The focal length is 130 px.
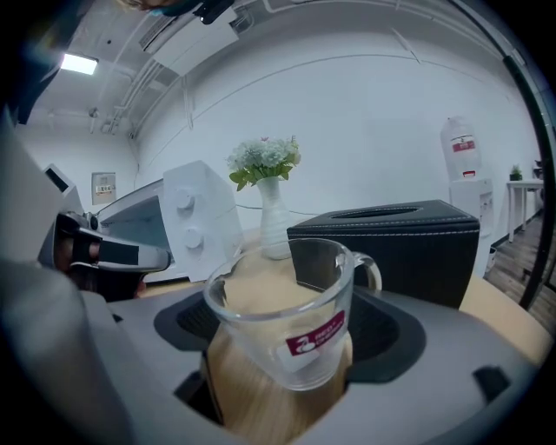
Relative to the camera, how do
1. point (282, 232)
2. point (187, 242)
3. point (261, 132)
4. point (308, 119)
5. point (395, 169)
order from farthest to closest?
point (261, 132) > point (308, 119) > point (395, 169) > point (282, 232) > point (187, 242)

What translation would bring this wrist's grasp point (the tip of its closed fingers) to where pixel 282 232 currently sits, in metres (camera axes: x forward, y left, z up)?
(0.182, -0.012, 0.030)

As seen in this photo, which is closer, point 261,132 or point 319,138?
point 319,138

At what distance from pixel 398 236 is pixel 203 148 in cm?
161.7

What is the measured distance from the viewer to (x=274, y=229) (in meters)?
0.291

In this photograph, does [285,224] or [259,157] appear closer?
[259,157]

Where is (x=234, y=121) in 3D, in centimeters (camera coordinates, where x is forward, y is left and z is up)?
(102.2, 43.7, 95.4)

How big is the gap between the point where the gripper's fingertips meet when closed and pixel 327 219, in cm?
11.8

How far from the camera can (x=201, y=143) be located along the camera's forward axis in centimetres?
116.8

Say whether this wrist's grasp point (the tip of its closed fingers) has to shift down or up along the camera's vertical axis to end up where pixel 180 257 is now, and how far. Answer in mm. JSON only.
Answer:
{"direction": "down", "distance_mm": 31}

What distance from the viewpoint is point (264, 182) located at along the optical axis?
0.298 metres

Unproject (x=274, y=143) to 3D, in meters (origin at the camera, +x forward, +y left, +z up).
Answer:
(0.237, 0.011, 0.155)

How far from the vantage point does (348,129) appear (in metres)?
0.778

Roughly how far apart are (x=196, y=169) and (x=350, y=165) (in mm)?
941

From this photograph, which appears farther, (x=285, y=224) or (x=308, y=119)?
(x=308, y=119)

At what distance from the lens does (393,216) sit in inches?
4.27

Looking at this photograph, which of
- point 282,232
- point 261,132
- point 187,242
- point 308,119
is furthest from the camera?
point 261,132

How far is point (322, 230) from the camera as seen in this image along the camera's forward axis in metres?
0.144

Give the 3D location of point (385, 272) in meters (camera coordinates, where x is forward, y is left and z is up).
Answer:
(0.097, -0.096, -0.046)

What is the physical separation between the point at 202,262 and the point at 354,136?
112.7cm

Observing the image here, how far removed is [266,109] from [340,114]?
0.614 metres

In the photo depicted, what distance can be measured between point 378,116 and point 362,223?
118.1cm

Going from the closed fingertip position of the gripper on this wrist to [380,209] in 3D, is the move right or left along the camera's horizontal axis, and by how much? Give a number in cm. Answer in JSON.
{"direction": "right", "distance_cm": 15.1}

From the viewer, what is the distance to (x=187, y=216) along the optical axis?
0.735 ft

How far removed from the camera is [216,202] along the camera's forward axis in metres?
0.273

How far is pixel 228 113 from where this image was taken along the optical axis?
1027 millimetres

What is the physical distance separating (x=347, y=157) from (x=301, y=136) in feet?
1.231
